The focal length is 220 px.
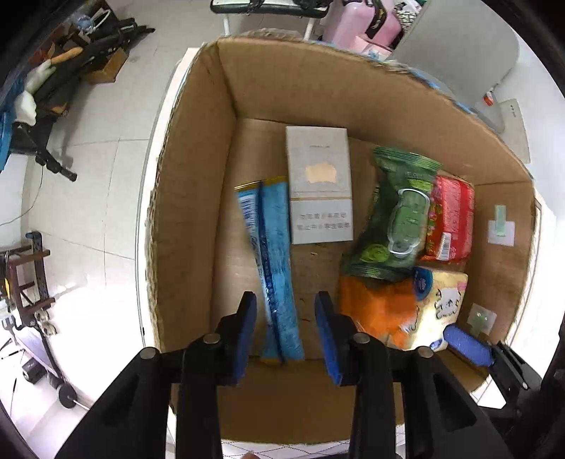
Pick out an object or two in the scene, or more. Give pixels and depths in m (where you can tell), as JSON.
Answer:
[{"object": "green packet", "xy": [395, 215], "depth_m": 0.162}, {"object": "white carton", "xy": [319, 183], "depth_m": 0.176}, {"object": "grey chair", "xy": [458, 45]}, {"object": "yellow packet", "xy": [441, 307], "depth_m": 0.166}, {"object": "red packet", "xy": [448, 219], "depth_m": 0.176}, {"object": "orange packet", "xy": [374, 311], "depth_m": 0.164}]

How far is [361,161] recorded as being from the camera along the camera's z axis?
0.191m

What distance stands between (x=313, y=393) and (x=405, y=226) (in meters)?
0.167

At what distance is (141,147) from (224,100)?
100.1 centimetres

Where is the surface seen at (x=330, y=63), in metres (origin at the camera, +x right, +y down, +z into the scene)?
(0.027, -0.101, 0.091)

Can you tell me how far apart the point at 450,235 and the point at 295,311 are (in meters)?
0.179

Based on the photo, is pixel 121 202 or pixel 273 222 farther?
pixel 121 202

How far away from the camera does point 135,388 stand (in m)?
0.050

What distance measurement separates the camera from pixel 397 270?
0.606 ft

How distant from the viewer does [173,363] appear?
0.225ft

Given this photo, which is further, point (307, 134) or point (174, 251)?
point (307, 134)

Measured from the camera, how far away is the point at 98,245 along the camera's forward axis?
843mm

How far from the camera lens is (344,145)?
17.2 centimetres

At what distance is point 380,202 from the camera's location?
18.3cm

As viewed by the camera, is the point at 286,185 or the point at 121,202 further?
the point at 121,202

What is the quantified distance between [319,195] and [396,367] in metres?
0.142

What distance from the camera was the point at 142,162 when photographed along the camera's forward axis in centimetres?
82.1

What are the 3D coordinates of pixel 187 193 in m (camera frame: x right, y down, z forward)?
(-0.055, -0.026, 0.113)
